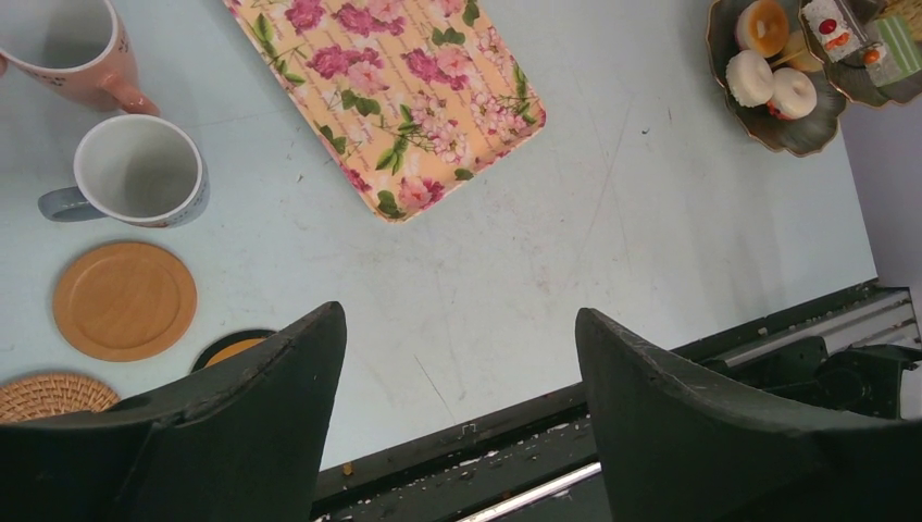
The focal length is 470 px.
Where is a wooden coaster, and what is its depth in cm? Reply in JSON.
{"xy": [123, 305], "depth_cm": 34.5}
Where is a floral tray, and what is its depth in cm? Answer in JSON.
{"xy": [405, 82], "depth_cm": 44.4}
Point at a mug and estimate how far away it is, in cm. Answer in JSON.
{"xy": [65, 42], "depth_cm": 31.5}
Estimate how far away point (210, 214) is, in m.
0.377
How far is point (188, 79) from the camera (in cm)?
38.1
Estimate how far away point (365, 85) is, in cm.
43.0
